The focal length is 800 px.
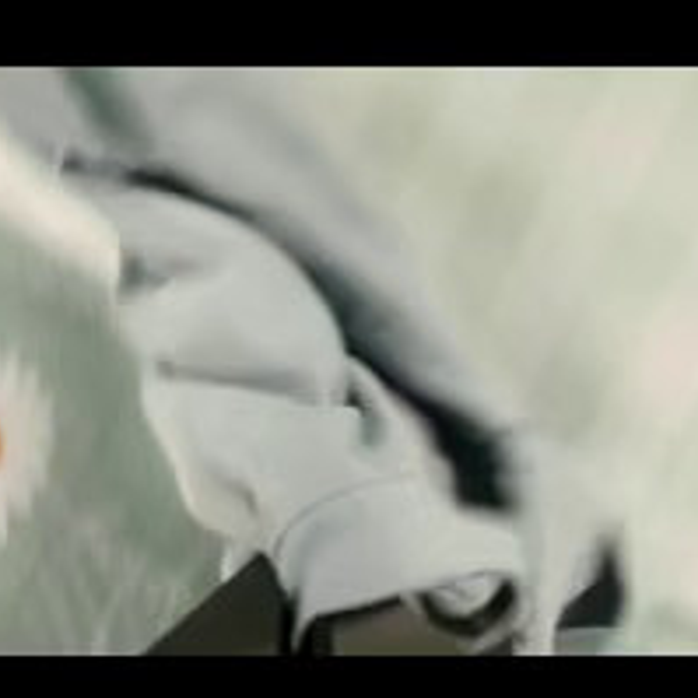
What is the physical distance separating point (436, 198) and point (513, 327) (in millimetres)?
82

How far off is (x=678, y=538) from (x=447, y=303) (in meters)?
0.164

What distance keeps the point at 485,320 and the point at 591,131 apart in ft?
0.349

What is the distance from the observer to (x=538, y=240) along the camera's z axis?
0.431 meters

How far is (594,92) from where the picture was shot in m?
0.422

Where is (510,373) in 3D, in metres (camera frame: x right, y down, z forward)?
(0.084, 0.013, 0.428)

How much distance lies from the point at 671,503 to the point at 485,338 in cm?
12.2

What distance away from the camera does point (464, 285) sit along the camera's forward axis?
43.7 centimetres

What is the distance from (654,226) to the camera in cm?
41.6

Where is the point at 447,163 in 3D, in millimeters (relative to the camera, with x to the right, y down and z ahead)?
(52, -99, 444)

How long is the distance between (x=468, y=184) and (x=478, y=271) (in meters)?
0.047

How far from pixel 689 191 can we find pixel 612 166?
1.49 inches

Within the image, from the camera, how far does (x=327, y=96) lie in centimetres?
45.7

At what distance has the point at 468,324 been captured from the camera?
43.3cm

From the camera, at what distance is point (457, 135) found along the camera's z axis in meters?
0.442

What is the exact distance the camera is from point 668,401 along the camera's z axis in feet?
1.349

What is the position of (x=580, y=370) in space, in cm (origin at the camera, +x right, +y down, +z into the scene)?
(11.8, 1.1, 42.3)

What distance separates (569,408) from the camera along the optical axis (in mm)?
422
